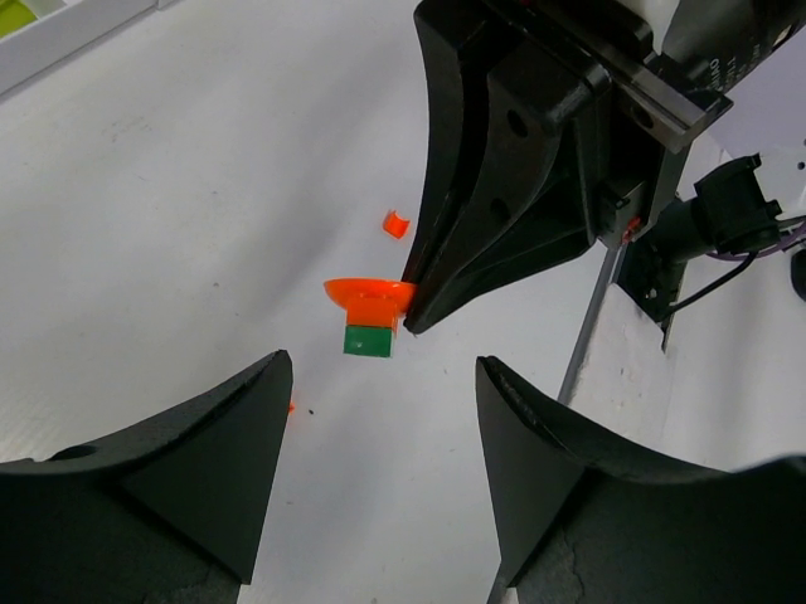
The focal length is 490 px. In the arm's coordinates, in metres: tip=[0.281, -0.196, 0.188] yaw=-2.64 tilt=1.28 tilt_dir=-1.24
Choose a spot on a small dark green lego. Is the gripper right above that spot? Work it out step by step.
Small dark green lego: at (362, 340)
Where the gripper would land: (248, 423)
Gap right in the image ≈ 0.000 m
Gap up in the image ≈ 0.011 m
Image right, in the arm's axes = (cos(yaw), sin(yaw)) = (cos(-2.64), sin(-2.64)) = (-0.877, -0.481)
Image up, in the arm's axes = (-sin(yaw), cos(yaw)) = (0.481, -0.877)
Move = gap right × image right + gap up × image up = 0.000 × (-0.877, -0.481) + 0.011 × (0.481, -0.877) = (0.005, -0.010) m
New position = tip + move = (0.281, -0.196) + (0.005, -0.010) = (0.286, -0.206) m
Length of the move = √(0.005² + (-0.010)²) = 0.011 m
Lined up (within 0.02 m)? 0.011 < 0.02, so yes
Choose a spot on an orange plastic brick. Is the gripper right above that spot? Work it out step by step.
Orange plastic brick: at (396, 225)
Where the gripper would land: (248, 423)
Gap right in the image ≈ 0.096 m
Gap up in the image ≈ 0.161 m
Image right, in the arm's axes = (cos(yaw), sin(yaw)) = (cos(-2.64), sin(-2.64)) = (-0.877, -0.481)
Image up, in the arm's axes = (-sin(yaw), cos(yaw)) = (0.481, -0.877)
Move = gap right × image right + gap up × image up = 0.096 × (-0.877, -0.481) + 0.161 × (0.481, -0.877) = (-0.007, -0.187) m
New position = tip + move = (0.281, -0.196) + (-0.007, -0.187) = (0.274, -0.383) m
Length of the move = √((-0.007)² + (-0.187)²) = 0.187 m
Lined up (within 0.02 m)? 0.187 ≥ 0.02, so no
